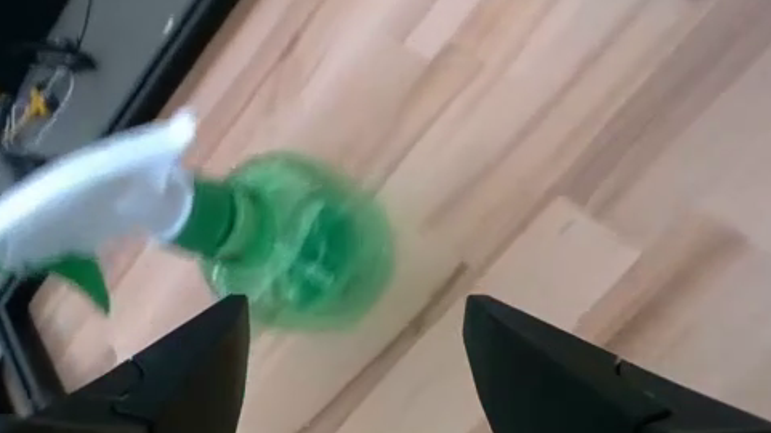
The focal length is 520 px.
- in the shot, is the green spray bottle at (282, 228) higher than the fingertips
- yes
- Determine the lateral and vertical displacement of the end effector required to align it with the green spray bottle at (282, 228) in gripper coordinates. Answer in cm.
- left by 2.4 cm, down by 2.0 cm
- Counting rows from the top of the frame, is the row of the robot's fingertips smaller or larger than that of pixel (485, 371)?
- smaller
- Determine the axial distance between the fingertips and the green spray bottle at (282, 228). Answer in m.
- 0.116 m
